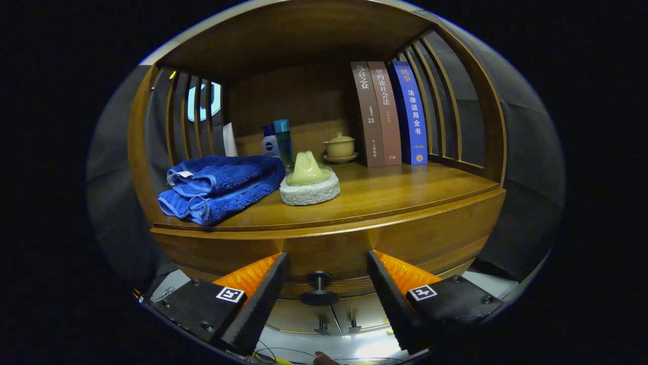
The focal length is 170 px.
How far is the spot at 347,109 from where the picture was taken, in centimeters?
It's about 41.7 centimeters away.
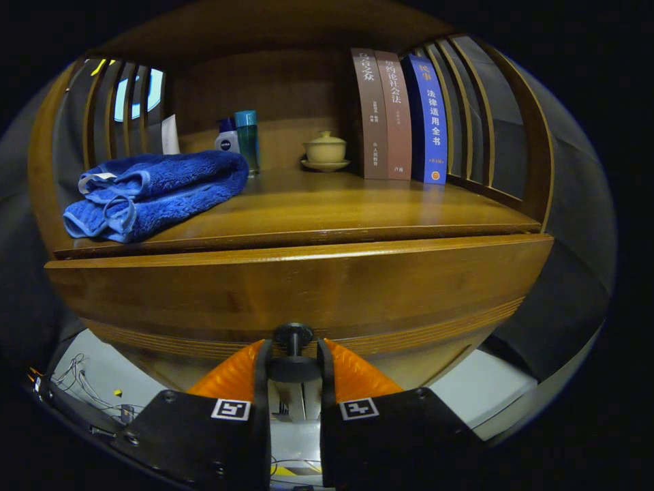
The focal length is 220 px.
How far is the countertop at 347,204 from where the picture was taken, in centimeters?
It's about 17.7 centimeters away.
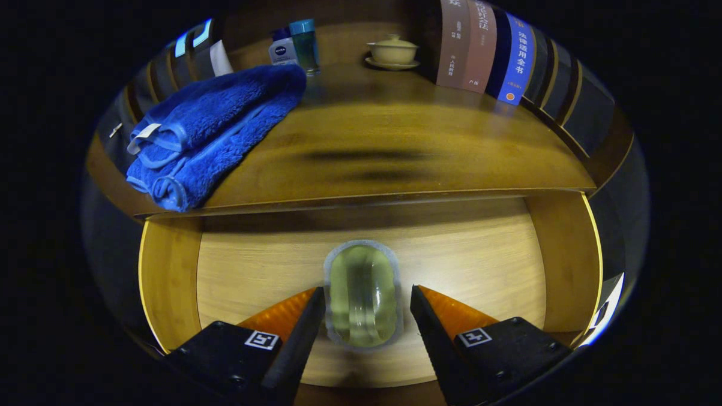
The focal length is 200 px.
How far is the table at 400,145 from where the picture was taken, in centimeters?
It's about 12.1 centimeters away.
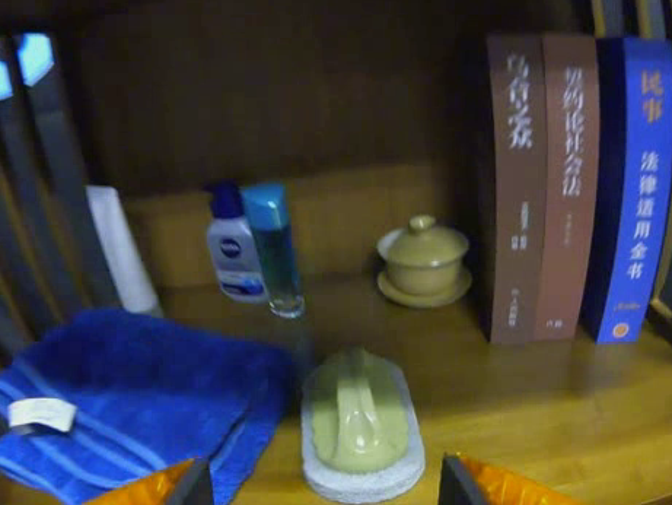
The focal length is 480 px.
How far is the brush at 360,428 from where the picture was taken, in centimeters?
It's about 24.8 centimeters away.
